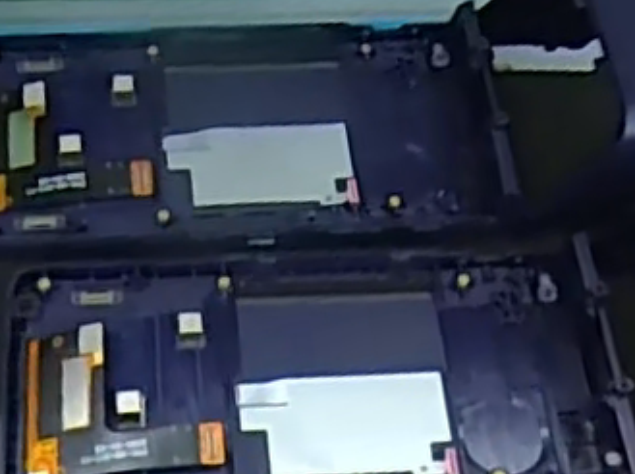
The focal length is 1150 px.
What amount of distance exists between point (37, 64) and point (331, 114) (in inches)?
3.71

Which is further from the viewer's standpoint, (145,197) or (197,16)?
(197,16)

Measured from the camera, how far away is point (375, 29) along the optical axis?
38.8cm

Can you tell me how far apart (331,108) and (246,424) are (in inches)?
4.50

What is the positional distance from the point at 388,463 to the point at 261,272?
0.220 feet

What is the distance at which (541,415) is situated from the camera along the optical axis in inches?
12.42

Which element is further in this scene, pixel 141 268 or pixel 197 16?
pixel 197 16

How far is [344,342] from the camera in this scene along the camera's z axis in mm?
325

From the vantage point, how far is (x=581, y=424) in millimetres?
317

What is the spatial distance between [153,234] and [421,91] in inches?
3.99

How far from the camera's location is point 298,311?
329 mm

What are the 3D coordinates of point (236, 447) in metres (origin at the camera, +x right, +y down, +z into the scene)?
(-0.021, 0.056, 0.301)

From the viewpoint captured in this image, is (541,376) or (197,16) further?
(197,16)

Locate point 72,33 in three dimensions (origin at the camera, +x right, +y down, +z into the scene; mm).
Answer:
(-79, -66, 377)

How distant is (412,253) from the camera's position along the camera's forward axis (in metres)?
0.339

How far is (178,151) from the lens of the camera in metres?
0.356

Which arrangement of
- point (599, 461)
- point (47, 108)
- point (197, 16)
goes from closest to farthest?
point (599, 461), point (47, 108), point (197, 16)

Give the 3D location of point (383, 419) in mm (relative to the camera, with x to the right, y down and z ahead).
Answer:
(18, 49, 310)

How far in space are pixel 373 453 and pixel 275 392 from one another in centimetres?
3.2

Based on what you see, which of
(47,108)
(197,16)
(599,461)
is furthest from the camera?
(197,16)

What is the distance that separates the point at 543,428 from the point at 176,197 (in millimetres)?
126

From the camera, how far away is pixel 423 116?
1.213ft

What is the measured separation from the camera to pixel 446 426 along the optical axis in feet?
1.016
